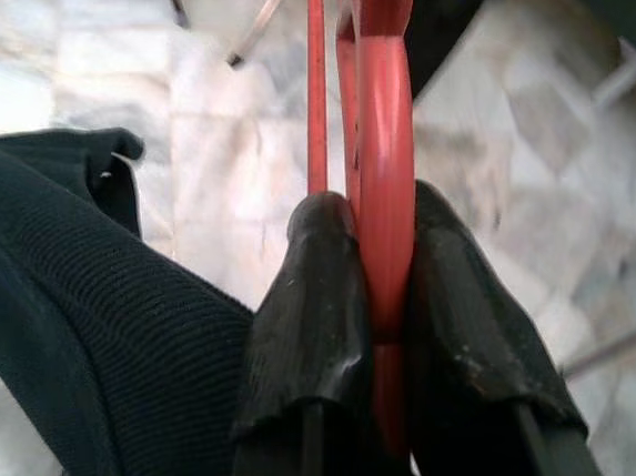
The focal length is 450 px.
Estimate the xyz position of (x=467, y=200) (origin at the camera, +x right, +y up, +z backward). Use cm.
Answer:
(37.2, 9.5, -111.9)

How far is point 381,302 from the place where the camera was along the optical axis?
0.068 meters

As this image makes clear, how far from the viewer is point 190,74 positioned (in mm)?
1047

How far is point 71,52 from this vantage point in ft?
3.235

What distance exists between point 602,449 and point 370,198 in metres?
1.157

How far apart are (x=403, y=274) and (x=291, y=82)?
44.34 inches

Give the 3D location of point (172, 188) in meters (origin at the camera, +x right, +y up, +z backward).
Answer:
(-0.307, 0.106, -0.932)

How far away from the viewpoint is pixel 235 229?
0.934 m

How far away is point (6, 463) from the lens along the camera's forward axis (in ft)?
2.266

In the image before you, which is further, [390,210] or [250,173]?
[250,173]

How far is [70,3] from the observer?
3.397 feet

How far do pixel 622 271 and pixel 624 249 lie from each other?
0.071m

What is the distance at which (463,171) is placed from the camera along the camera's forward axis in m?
1.153

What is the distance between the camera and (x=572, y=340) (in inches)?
40.90

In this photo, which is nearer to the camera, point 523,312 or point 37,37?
point 523,312
